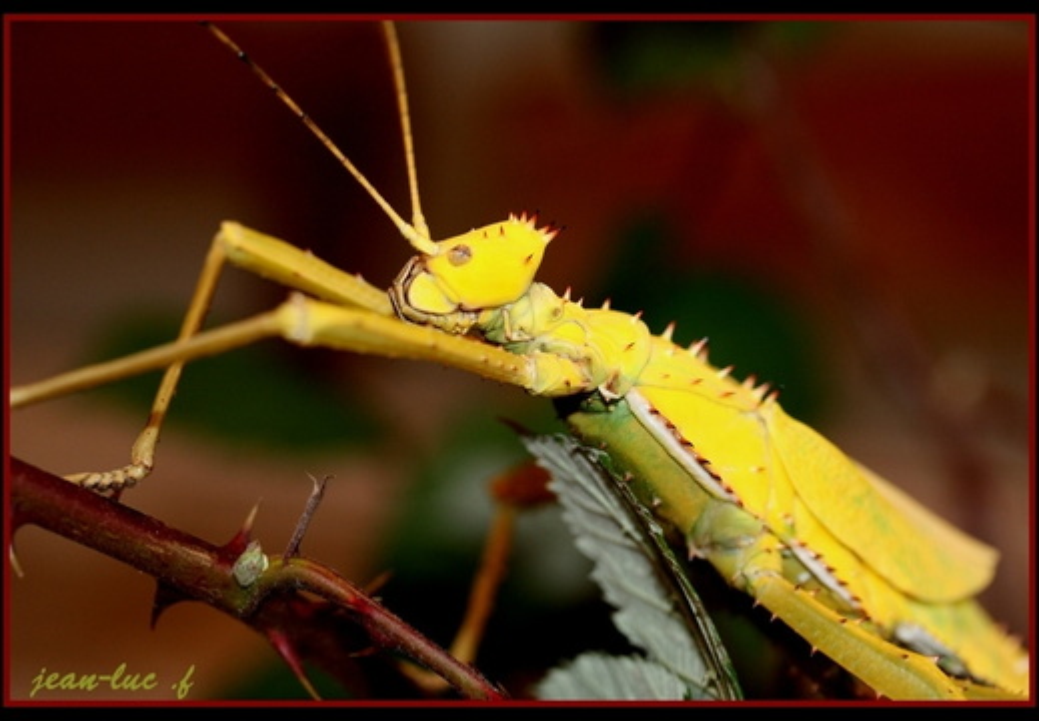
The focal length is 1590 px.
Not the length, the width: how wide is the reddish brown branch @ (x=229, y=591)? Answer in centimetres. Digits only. 0.9
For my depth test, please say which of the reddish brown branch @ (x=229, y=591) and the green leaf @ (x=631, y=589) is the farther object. green leaf
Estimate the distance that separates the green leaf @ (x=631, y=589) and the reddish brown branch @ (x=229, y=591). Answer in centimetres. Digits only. 5.8
